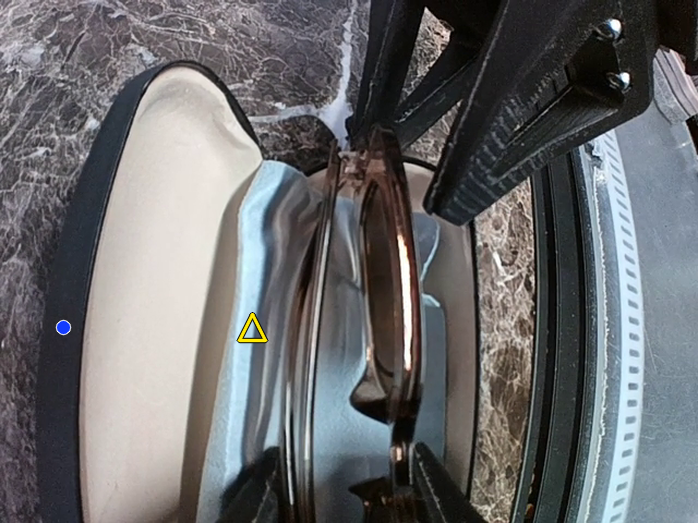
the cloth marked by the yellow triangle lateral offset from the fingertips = 1.0 in to the left.
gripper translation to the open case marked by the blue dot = 1.7 in to the left; 2.3 in up; 1.0 in back.
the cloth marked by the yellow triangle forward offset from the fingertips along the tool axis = 0.5 in.
